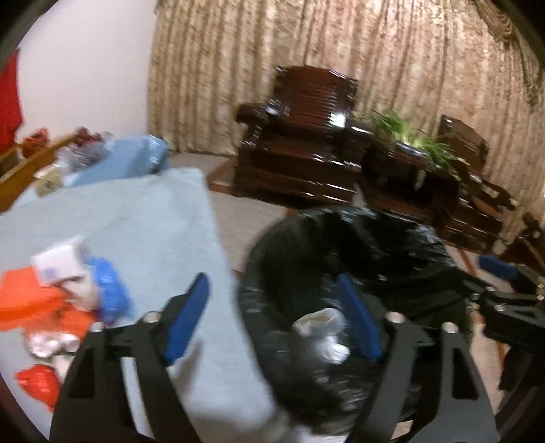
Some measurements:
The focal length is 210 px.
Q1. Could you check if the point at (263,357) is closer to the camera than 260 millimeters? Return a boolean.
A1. true

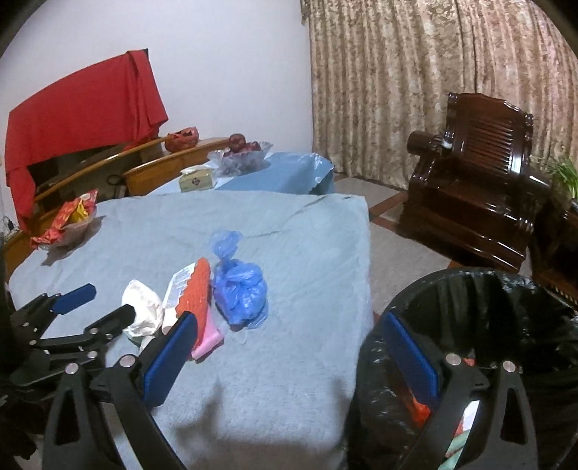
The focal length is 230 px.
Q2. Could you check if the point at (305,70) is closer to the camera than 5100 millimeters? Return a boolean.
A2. true

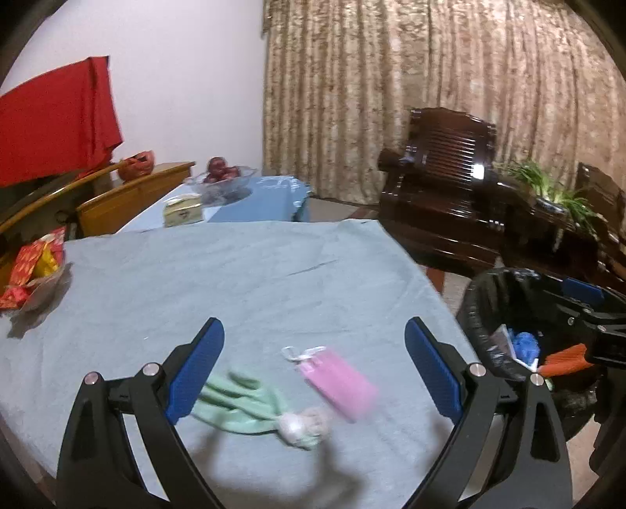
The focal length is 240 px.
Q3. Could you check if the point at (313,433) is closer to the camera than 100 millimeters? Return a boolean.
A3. false

